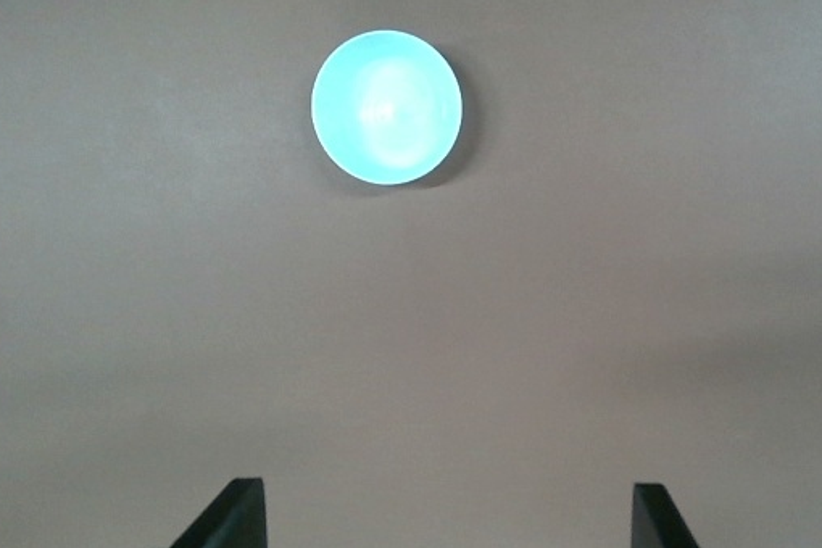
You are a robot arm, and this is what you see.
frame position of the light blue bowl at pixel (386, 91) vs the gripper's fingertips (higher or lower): higher
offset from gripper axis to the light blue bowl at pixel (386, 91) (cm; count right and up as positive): [-7.8, 16.8]
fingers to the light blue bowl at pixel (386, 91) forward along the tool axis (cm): 38.5
